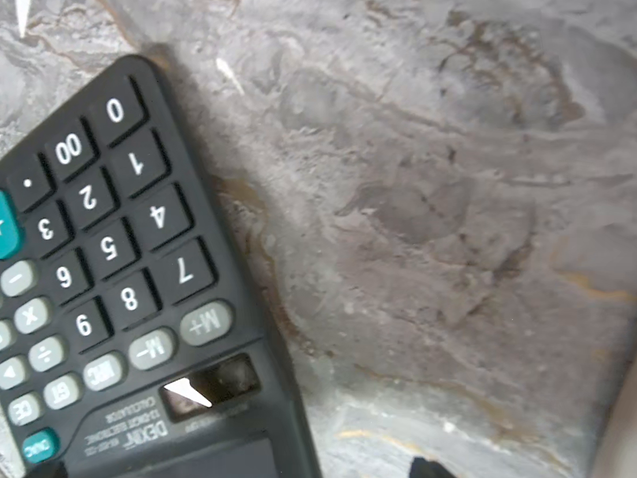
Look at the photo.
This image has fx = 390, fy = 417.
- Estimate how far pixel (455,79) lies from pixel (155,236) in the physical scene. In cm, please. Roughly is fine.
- ~10 cm
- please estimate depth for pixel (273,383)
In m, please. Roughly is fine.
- Pixel (273,383) sits about 0.11 m away.
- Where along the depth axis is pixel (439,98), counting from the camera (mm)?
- Looks like 120 mm.
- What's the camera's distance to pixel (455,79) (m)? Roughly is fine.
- I'd say 0.12 m.
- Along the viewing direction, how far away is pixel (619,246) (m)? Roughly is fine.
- About 0.12 m.
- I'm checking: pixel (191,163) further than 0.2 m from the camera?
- no
